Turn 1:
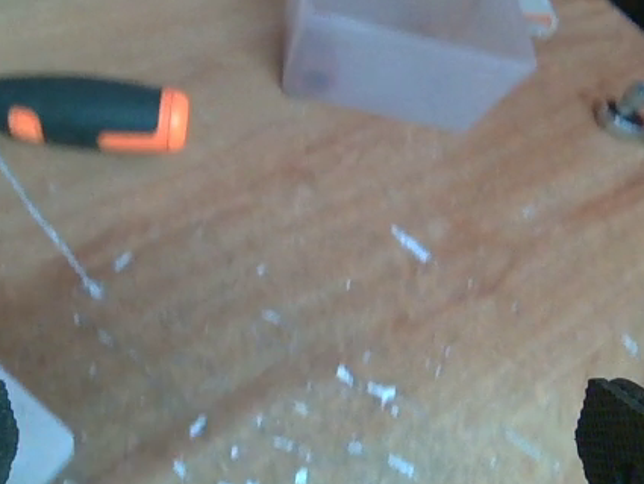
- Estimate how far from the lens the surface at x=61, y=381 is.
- 24.6 cm
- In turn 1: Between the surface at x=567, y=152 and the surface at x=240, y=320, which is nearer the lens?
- the surface at x=240, y=320
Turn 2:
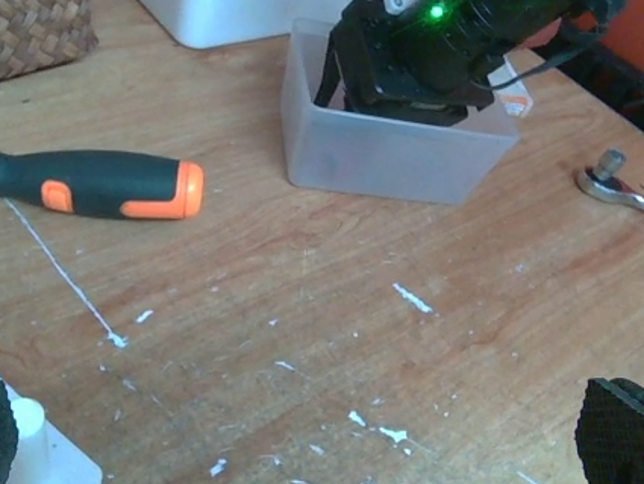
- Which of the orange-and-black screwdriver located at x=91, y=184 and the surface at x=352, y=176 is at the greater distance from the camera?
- the surface at x=352, y=176
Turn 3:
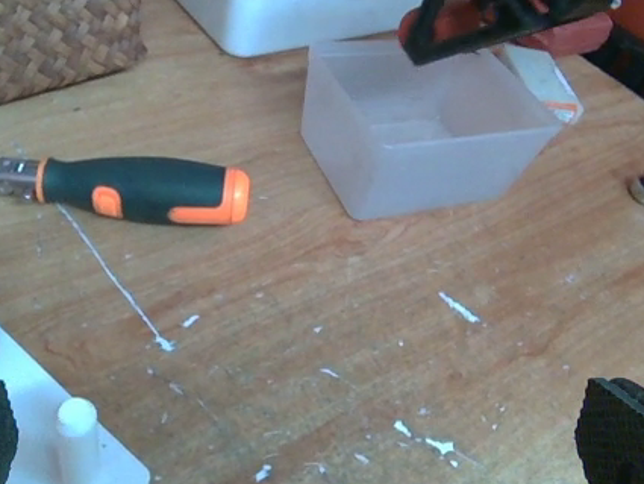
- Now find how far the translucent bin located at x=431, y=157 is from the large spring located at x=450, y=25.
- 7.6 cm
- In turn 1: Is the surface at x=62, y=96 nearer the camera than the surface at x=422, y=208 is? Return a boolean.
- true
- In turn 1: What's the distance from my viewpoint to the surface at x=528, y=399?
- 31.4 cm
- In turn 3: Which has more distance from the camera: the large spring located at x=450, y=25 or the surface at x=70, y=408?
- the large spring located at x=450, y=25
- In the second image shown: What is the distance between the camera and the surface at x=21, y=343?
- 27.5 cm
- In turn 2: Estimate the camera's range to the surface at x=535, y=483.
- 30.8 cm
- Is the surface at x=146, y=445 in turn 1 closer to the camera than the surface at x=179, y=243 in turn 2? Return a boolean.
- true
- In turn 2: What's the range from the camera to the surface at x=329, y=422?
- 29.7 cm
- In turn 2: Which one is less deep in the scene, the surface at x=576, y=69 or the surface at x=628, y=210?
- the surface at x=628, y=210
